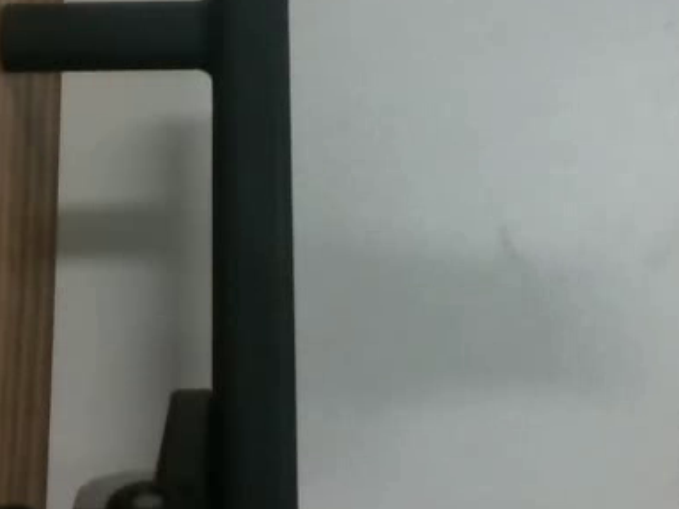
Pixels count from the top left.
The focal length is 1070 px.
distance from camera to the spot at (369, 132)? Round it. around 27 centimetres
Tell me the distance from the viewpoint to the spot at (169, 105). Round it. around 27 centimetres
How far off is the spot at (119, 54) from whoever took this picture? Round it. around 18 centimetres
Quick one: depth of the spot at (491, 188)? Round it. around 27 centimetres
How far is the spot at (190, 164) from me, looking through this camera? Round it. around 27 centimetres
